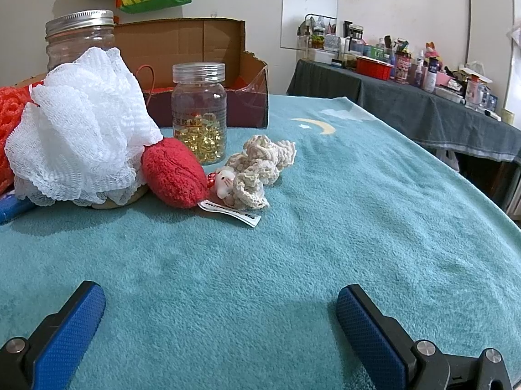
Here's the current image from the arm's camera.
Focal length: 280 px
**Question:** Would shoving the red knitted ball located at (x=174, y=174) rightward bring it closer to the middle of the picture?
A) yes
B) no
**Answer:** A) yes

**Question:** To get the red knitted ball out of the picture by the longest sideways route, do I slide it right or left?
A) right
B) left
**Answer:** A) right

